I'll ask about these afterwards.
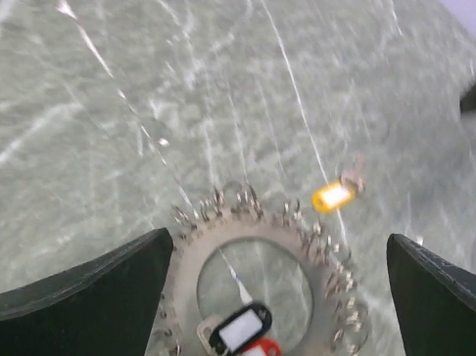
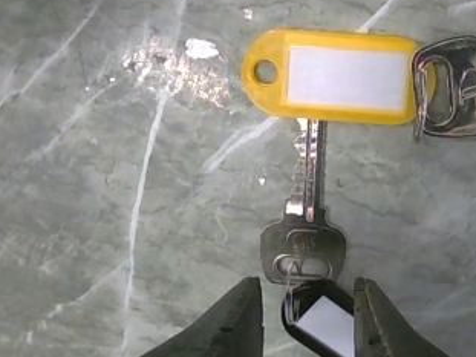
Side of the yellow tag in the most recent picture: right.
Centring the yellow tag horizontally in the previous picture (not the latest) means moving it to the left.
